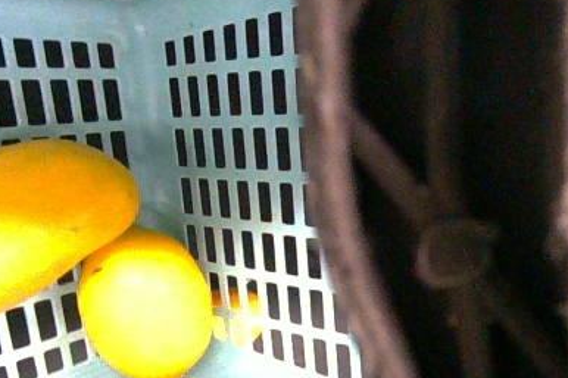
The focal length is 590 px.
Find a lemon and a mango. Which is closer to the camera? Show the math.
Lemon: pixel (147, 305), depth ≈ 29.8 cm
Mango: pixel (3, 230), depth ≈ 23.7 cm
Depths: 23.7 < 29.8
Closer to the camera: mango
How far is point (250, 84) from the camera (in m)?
0.288
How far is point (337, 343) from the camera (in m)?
0.304
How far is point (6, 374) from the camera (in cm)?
30.2
